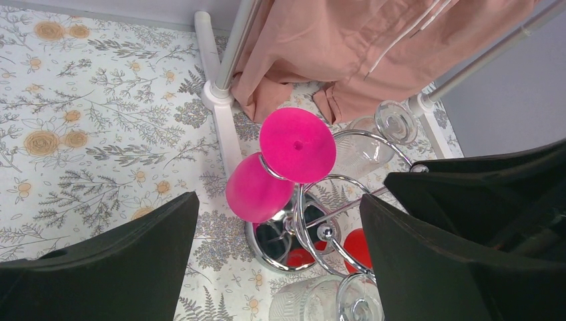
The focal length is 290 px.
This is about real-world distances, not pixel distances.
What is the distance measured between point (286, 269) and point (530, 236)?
0.353m

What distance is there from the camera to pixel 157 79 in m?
0.500

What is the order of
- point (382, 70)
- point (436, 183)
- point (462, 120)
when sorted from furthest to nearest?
point (462, 120) > point (382, 70) > point (436, 183)

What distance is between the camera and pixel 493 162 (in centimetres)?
18.5

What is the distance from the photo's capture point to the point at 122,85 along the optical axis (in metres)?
0.474

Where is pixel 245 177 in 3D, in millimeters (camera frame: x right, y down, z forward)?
(-45, 16, 329)

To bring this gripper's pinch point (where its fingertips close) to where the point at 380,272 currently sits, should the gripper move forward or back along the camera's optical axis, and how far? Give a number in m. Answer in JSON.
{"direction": "back", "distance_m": 0.027}

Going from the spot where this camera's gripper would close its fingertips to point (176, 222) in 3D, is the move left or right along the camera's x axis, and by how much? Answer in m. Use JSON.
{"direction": "left", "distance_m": 0.043}

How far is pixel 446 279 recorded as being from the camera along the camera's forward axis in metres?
0.073

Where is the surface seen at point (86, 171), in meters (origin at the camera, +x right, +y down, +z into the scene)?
(-0.285, 0.011, 0.409)

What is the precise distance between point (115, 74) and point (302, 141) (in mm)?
388

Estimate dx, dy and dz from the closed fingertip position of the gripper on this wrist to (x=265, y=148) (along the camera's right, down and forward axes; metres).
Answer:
(-0.014, -0.031, 0.098)

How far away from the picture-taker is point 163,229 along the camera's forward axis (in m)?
0.107

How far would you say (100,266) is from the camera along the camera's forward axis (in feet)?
0.230

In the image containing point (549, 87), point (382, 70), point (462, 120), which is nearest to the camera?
point (382, 70)

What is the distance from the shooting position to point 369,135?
0.306 metres

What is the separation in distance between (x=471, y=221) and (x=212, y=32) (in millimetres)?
550

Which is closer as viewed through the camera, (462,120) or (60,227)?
(60,227)

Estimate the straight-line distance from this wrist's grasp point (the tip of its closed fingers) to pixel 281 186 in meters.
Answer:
0.168

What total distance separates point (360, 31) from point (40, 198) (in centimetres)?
52.0

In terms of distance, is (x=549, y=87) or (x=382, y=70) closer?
(x=382, y=70)

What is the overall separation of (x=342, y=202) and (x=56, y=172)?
0.455 meters

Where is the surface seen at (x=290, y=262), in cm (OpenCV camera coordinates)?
(0.9, 15.4, 44.7)

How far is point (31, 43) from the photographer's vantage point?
448 mm

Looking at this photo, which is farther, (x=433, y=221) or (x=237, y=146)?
(x=237, y=146)

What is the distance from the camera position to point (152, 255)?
98 mm

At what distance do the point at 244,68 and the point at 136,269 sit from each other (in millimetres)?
411
